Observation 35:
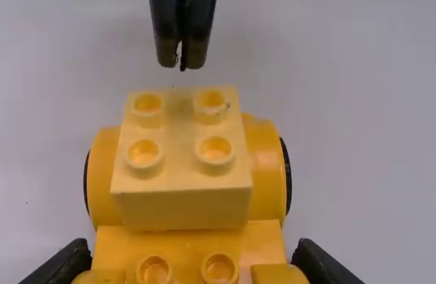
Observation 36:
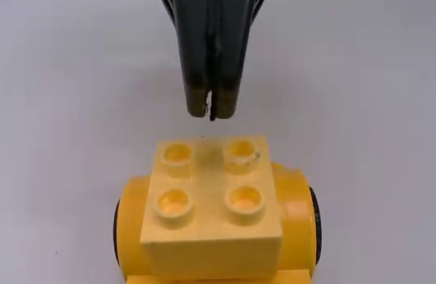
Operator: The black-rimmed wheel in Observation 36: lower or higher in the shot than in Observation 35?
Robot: lower
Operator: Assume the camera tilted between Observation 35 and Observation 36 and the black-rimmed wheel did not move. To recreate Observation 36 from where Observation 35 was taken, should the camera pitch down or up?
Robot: up
